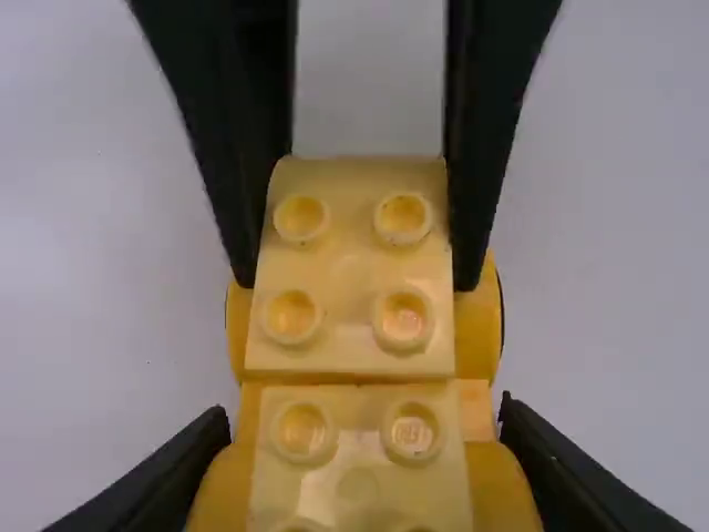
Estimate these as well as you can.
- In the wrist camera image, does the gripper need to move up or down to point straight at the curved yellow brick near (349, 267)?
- Up.
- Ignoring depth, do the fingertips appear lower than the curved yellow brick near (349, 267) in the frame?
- Yes.
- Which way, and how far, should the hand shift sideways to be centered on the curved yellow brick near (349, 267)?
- Left: 0.3 cm.
